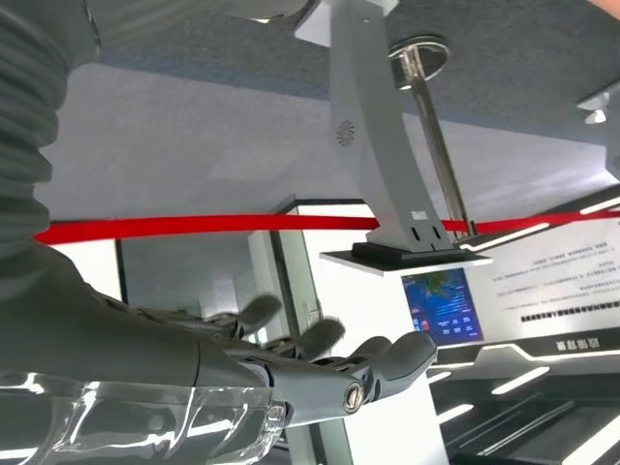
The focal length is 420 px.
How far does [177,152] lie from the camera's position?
2418mm

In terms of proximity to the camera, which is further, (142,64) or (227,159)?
(227,159)

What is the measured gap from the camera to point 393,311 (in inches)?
145.32

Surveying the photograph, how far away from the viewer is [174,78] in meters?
1.818

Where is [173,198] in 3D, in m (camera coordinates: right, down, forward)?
(-0.972, -0.246, 3.040)

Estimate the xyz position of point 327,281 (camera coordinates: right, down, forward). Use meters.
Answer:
(0.154, 0.410, 3.483)

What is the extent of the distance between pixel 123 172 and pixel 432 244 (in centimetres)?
198.1

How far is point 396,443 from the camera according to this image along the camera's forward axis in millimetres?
3202

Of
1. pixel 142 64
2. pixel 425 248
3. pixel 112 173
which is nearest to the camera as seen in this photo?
pixel 425 248

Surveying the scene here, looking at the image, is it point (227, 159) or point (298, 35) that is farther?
point (227, 159)

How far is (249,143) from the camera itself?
249.8cm

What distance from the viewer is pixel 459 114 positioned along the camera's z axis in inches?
106.43

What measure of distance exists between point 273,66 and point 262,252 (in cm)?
236.1

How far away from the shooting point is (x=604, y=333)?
574.3cm

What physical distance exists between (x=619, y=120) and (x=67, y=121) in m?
3.394

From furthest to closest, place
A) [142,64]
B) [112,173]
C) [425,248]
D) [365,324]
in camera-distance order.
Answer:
[365,324], [112,173], [142,64], [425,248]

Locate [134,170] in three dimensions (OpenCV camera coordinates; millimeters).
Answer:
(-1048, -367, 2544)

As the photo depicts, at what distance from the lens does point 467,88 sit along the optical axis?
2404 millimetres

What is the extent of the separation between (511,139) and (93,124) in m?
2.961

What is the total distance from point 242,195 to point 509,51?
2.014 metres

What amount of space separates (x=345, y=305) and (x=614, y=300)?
460.8cm

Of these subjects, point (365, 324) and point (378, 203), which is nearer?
point (378, 203)

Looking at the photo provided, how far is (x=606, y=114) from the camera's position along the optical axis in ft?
9.463
